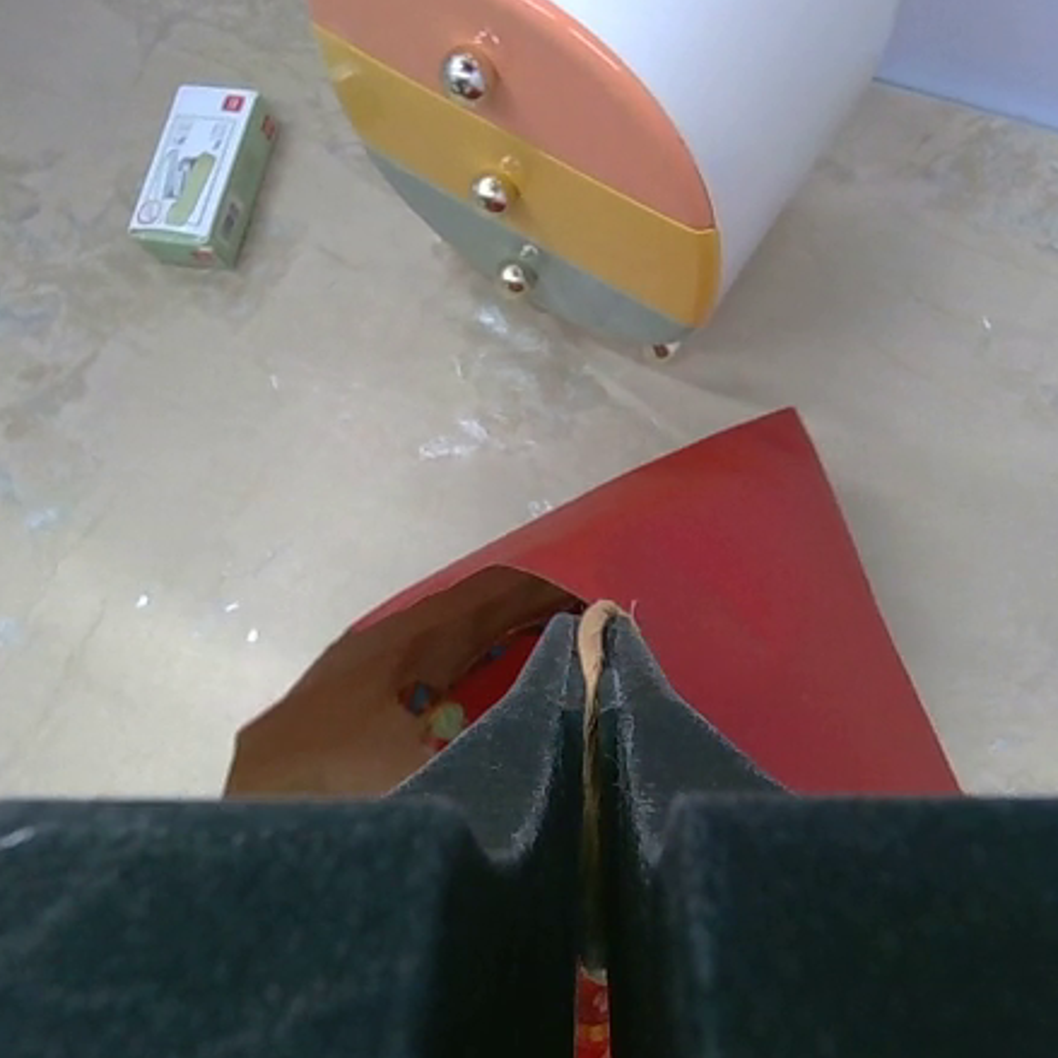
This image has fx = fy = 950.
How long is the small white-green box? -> 119 millimeters.
